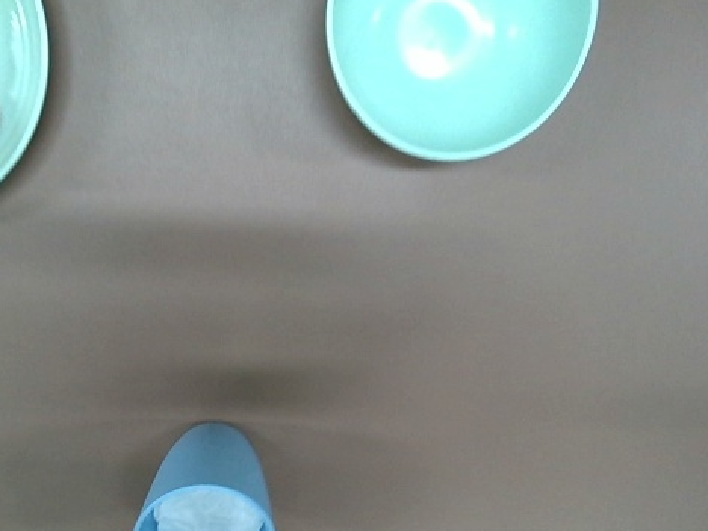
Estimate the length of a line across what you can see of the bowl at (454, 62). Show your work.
Actual size: about 12.8 cm
Edge pixels: (332, 67), (581, 67)
Apparent size = 581 - 332 = 249 px
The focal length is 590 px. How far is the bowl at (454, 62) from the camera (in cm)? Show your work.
Distance = focal length * actual size / apparent size = 590 * 12.8 / 249 = 30.3 cm
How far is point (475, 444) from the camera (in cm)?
42.5
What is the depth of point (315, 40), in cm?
33.6
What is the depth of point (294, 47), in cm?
33.7
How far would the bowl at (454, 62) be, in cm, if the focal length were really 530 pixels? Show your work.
Distance = focal length * actual size / apparent size = 530 * 12.8 / 249 = 27.2 cm
